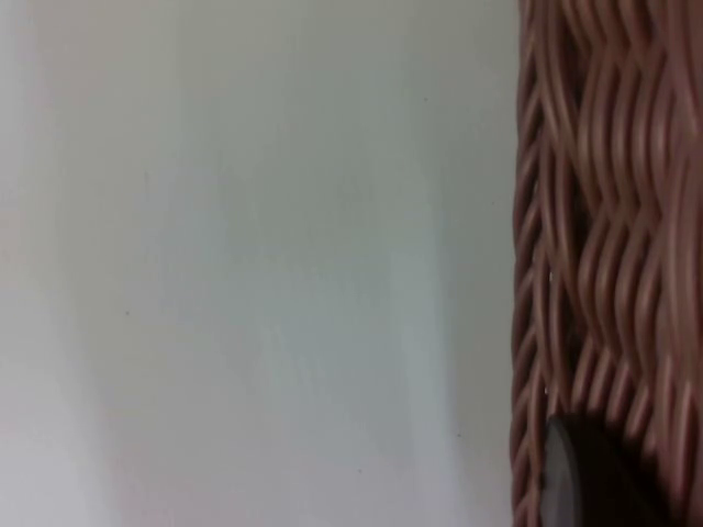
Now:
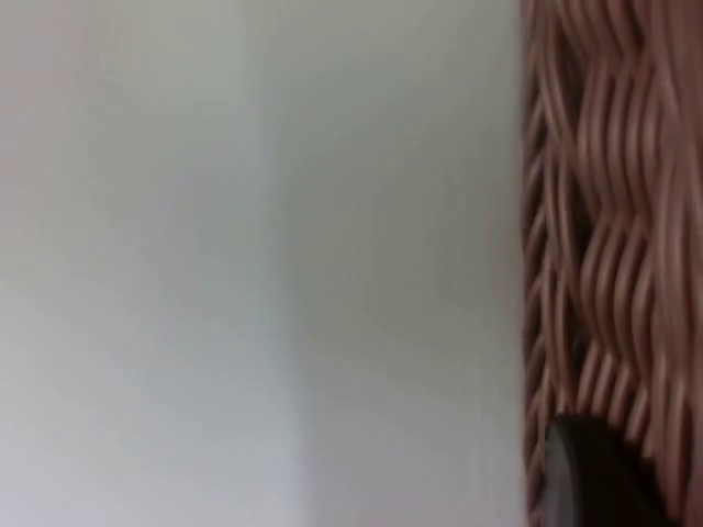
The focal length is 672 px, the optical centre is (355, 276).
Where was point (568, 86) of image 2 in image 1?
moved
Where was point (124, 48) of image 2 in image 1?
out of view
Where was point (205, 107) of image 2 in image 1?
out of view
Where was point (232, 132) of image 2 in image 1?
out of view
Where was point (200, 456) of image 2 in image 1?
out of view
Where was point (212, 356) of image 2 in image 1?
out of view
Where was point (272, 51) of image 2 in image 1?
out of view
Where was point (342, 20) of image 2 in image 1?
out of view
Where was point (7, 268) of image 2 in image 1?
out of view
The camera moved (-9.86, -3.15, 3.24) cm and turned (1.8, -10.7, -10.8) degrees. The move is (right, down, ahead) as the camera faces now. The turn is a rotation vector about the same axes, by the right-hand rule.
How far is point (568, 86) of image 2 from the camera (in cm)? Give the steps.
In image 1: it moved, so can't triangulate
Estimated depth ≈ 13.7 cm
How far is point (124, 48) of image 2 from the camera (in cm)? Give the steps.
In image 1: out of view, so can't triangulate
Estimated depth ≈ 14.6 cm
